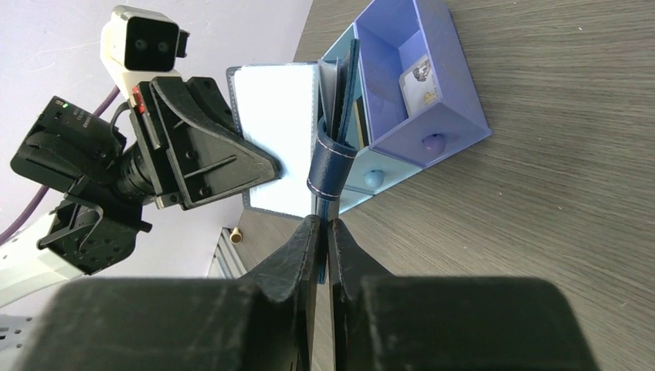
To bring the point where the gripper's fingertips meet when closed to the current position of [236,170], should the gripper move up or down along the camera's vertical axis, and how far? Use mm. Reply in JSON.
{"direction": "up", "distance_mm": 28}

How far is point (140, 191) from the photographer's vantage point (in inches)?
11.84

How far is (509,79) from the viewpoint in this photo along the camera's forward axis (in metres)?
0.281

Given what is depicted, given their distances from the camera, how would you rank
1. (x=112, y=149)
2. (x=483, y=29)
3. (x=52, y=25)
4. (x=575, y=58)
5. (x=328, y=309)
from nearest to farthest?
1. (x=575, y=58)
2. (x=112, y=149)
3. (x=483, y=29)
4. (x=328, y=309)
5. (x=52, y=25)

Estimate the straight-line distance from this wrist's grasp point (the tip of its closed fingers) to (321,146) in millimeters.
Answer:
42

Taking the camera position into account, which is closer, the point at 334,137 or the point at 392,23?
the point at 334,137

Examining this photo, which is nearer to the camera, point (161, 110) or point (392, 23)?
point (161, 110)

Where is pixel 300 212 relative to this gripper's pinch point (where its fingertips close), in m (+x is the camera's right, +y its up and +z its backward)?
(-0.017, -0.001, -0.080)

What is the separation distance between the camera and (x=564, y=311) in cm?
3.3

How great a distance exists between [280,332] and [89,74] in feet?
2.331

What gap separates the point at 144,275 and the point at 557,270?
0.797 metres

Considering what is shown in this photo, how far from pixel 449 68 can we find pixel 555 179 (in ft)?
0.392

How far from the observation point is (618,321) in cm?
19.4

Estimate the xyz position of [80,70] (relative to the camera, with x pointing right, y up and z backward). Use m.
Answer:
(-0.434, 0.202, -0.576)

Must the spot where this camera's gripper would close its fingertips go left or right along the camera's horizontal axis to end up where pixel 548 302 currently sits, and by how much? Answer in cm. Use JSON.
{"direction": "right", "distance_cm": 2.5}

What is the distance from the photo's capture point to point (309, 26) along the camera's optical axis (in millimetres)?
644

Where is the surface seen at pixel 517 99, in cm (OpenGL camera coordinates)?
(15.4, 7.1, -27.0)

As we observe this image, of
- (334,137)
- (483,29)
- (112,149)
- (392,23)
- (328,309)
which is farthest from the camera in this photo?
(328,309)

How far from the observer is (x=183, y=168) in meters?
0.245

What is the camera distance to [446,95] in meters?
0.249

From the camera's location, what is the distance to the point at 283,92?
20.4cm

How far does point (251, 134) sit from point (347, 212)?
22.4 cm

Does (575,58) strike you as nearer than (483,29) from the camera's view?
Yes

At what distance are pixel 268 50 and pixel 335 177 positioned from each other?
0.664 m

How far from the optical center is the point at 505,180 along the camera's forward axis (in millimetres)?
266

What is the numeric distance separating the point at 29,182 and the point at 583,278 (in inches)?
31.50

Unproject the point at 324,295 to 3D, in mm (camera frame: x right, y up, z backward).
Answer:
(-7, -141, -432)
